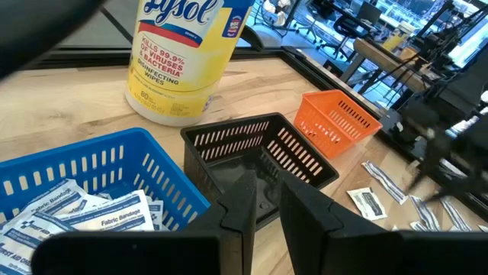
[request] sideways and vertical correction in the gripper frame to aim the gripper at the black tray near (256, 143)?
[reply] right: 0.2 inches / down: 2.7 inches
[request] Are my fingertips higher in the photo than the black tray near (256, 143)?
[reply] no
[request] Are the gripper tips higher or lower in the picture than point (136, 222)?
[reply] higher
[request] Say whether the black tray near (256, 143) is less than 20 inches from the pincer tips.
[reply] yes
